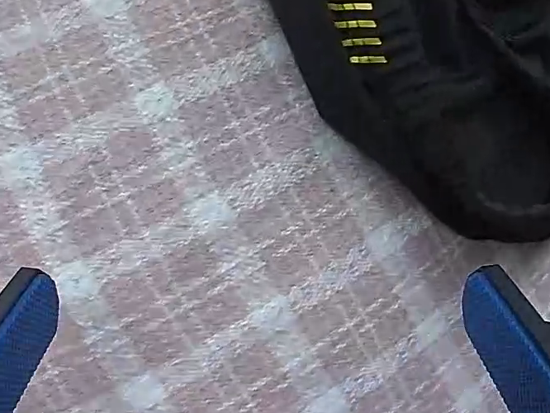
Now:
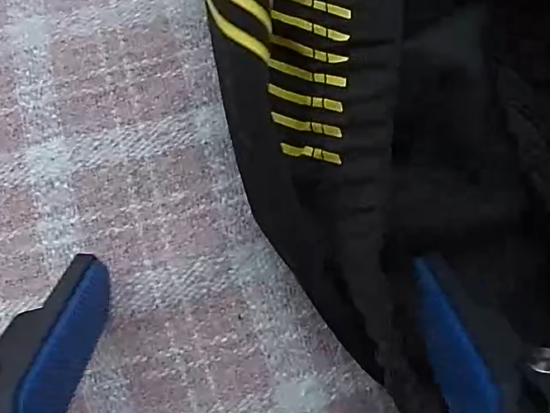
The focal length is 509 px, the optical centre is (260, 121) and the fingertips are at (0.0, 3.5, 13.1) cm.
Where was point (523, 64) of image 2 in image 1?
out of view
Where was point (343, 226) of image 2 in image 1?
[400, 103]
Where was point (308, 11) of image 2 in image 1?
out of view
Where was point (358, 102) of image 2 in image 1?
[383, 18]
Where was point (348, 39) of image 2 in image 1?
out of view
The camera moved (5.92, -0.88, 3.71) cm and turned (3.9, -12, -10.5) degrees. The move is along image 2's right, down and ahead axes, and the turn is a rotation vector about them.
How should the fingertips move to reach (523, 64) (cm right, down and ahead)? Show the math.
Match in image 1: out of view, so can't triangulate
Estimated depth ≈ 15.4 cm
Right of the camera ≈ 8.9 cm
Down from the camera ≈ -1.9 cm
Offset = (right, down, depth) - fingertips = (8.9, -1.9, 15.4) - (0.0, 3.5, 13.1) = (8.9, -5.4, 2.3) cm
Would closing now pinch that exact spot? no
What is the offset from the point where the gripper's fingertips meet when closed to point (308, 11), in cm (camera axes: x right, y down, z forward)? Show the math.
Match in image 1: out of view, so can't triangulate
Estimated depth ≈ 14.6 cm
Right of the camera = (x - centre x) × depth / focal length = (308 - 260) × 14.6 / 509 = 1.4 cm
Down from the camera = (y - centre y) × depth / focal length = (11 - 121) × 14.6 / 509 = -3.2 cm
Offset = (right, down, depth) - fingertips = (1.4, -3.2, 14.6) - (0.0, 3.5, 13.1) = (1.4, -6.7, 1.5) cm
Would closing now pinch that exact spot? no
